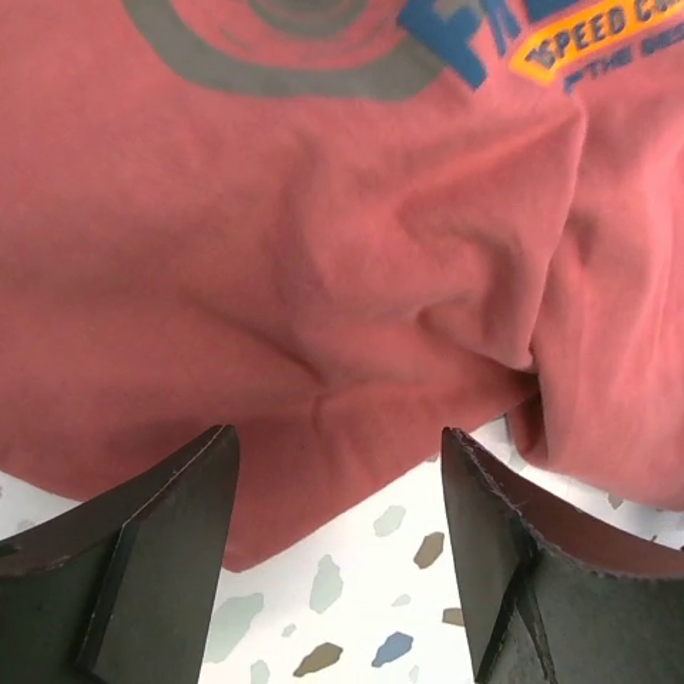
| lateral correction for the red cloth at pixel [151, 255] | Left |
| the red cloth at pixel [151, 255] camera distance | 15.5 cm |
